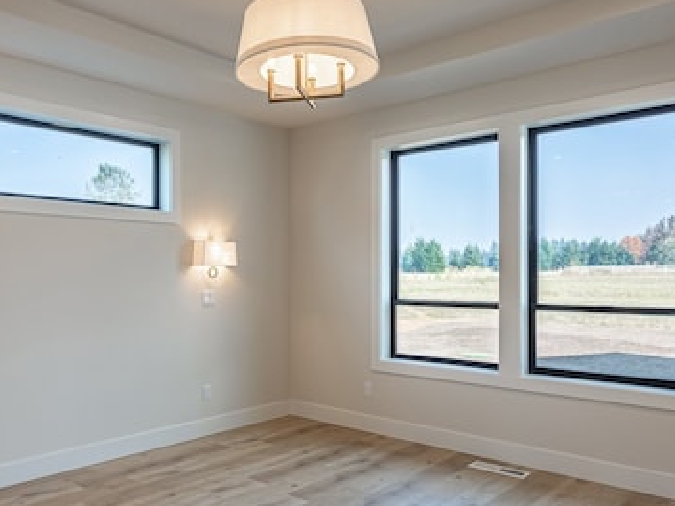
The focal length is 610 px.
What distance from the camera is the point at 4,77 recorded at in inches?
151

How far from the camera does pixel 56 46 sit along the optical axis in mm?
3712

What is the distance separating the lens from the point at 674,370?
3928 millimetres

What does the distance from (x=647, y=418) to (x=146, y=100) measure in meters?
4.12

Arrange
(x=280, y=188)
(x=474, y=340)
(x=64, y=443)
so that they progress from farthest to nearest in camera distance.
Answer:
(x=280, y=188), (x=474, y=340), (x=64, y=443)

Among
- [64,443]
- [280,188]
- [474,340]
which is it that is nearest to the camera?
[64,443]

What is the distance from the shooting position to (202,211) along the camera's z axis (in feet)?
16.6

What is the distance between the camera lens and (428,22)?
12.7ft

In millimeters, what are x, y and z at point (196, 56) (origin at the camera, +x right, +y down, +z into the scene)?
(-986, -1358, 4188)

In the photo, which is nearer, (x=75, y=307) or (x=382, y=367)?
(x=75, y=307)

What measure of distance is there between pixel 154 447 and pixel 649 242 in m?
3.81

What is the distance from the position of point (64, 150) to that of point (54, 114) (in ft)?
0.91

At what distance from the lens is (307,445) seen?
4769 millimetres

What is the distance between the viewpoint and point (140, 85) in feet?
14.7

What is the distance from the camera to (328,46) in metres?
2.29

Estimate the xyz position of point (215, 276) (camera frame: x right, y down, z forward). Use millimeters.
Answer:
(-1058, 209, 5166)

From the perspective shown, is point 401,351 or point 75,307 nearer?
point 75,307

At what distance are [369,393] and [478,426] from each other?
102 centimetres

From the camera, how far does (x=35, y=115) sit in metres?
4.03

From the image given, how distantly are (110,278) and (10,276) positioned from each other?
71 cm

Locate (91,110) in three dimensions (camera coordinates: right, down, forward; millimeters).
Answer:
(-1776, -1023, 4286)

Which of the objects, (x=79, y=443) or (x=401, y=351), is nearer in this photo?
(x=79, y=443)

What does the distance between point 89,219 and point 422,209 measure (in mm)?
2658
